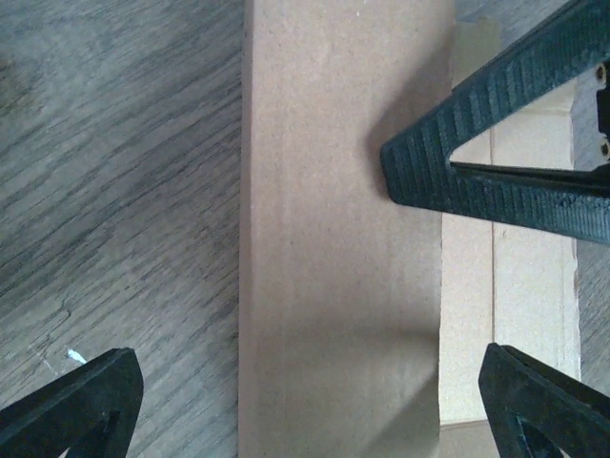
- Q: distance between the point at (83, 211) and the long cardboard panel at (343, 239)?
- 13.3 cm
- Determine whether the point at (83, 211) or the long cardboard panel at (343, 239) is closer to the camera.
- the long cardboard panel at (343, 239)
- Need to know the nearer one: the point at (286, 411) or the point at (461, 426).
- the point at (286, 411)
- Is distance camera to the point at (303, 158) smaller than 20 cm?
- yes
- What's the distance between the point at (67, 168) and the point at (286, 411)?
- 14.7 cm
